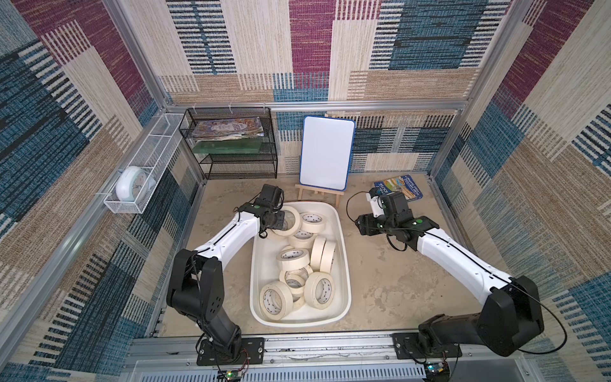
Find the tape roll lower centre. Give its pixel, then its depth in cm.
(296, 279), 85.5 cm
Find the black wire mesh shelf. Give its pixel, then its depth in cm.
(240, 143), 106.0 cm
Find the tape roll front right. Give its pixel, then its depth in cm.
(320, 287), 85.8 cm
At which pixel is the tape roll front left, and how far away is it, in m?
(277, 297), 0.757 m
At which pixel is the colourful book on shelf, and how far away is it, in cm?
(235, 127), 87.8 cm
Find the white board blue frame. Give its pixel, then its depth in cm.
(326, 148), 101.3 cm
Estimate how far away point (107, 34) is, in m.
0.702
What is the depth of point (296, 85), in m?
0.923
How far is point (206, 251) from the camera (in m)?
0.490
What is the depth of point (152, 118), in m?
0.896
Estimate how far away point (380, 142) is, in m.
1.148
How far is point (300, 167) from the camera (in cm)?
107.0
